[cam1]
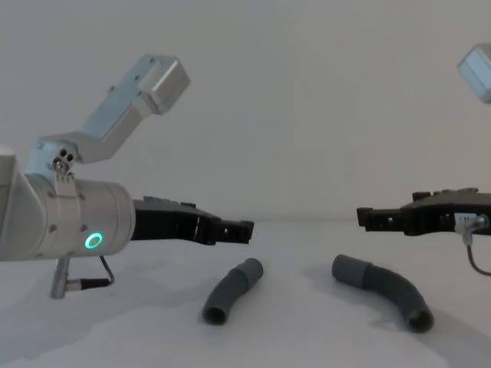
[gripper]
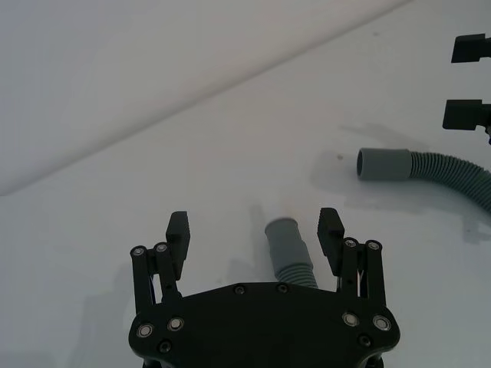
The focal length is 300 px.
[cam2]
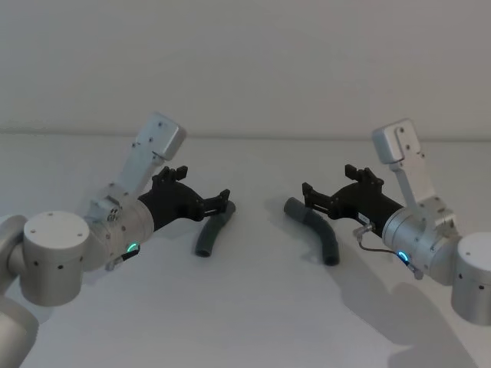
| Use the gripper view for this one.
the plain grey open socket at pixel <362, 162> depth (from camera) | 278 millimetres |
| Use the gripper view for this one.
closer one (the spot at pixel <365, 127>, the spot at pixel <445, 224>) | the spot at pixel <445, 224> |
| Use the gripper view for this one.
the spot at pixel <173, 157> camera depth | 319 millimetres |
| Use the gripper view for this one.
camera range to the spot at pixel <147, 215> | 273 millimetres |
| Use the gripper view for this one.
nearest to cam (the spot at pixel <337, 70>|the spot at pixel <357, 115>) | the spot at pixel <357, 115> |
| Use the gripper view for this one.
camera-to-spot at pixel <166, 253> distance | 145 millimetres |
